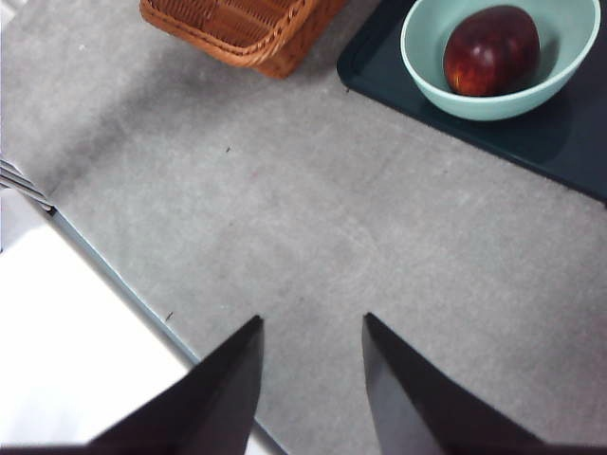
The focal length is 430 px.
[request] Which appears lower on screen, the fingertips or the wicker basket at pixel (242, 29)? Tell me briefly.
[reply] In the image, the fingertips appear lower than the wicker basket at pixel (242, 29).
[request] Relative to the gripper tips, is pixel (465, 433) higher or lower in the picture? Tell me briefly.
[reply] In the picture, pixel (465, 433) appears lower than the gripper tips.
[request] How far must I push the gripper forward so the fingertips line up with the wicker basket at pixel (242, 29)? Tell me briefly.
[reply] Roughly 37.4 centimetres ahead of the tips.
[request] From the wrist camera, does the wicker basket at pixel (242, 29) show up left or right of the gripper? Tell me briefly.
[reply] My answer: left.
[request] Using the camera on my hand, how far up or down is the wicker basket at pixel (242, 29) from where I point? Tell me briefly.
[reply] I'd say 10.0 centimetres up.
